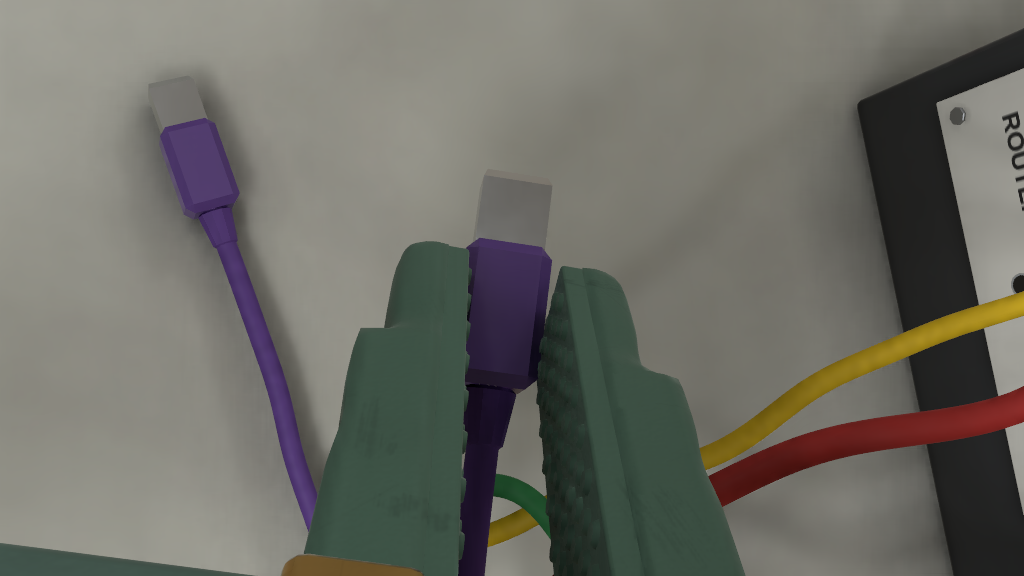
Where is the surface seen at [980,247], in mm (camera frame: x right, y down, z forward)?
(153, -13, 304)

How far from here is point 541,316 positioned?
15.2cm

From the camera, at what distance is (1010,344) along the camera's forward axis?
298 mm

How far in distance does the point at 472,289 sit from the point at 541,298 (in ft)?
0.04

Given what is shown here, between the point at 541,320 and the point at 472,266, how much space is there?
0.047ft

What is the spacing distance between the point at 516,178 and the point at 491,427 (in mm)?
42

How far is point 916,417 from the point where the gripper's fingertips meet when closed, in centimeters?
7.0

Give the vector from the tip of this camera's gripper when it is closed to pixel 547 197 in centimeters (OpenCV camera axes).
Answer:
(0.7, -1.9, 0.5)

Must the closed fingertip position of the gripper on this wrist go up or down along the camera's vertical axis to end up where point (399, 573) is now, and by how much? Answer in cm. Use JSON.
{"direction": "down", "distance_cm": 2.1}

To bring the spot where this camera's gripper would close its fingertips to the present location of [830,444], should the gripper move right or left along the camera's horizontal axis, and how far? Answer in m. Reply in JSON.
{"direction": "right", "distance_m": 0.053}

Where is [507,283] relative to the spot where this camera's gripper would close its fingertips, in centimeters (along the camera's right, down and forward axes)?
(0.1, -0.4, -0.1)

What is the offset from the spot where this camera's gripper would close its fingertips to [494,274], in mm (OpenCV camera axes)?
(-1, -6, -1)

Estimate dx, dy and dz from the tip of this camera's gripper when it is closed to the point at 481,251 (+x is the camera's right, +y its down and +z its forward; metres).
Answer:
(-0.004, -0.009, -0.001)

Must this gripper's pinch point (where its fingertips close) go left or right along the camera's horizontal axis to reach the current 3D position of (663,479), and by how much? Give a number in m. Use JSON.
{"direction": "right", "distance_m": 0.018}

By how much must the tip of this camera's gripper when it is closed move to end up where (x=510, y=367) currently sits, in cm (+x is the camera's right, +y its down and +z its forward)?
(0.1, 0.9, -0.4)

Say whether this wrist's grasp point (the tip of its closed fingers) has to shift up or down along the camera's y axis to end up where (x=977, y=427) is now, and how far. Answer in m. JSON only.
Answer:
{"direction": "down", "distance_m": 0.020}

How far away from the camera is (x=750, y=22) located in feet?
1.11

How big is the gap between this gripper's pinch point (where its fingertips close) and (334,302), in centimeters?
12.4

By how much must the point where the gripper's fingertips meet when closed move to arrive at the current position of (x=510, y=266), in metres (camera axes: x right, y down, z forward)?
(0.001, -0.007, 0.000)

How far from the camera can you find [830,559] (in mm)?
319
